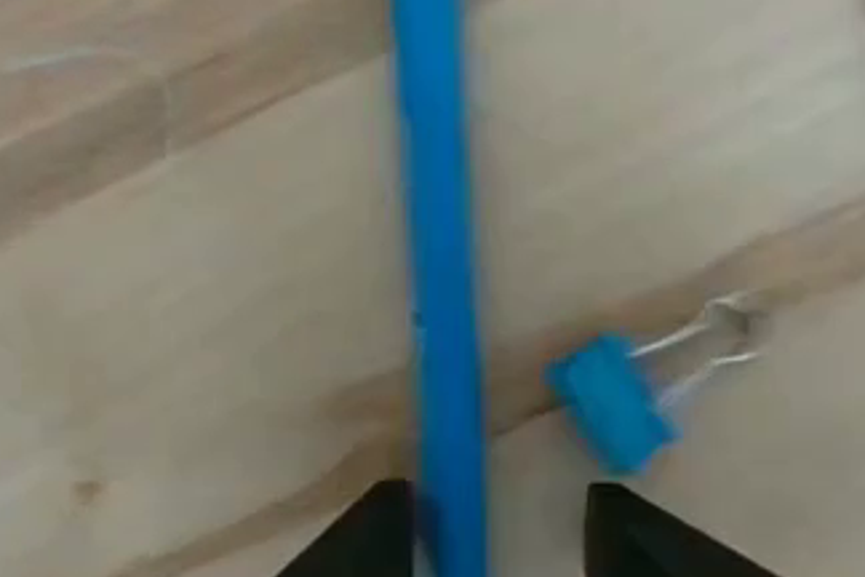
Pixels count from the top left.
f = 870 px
Prompt: What's the left-right and up-down distance between where the gripper is pointing and the blue binder clip at (604, 388)? Use meters. Positive means right and up.
Response: 0.012, 0.018

Prompt: Depth reading at the blue binder clip at (604, 388)? Use meters.
Response: 0.100

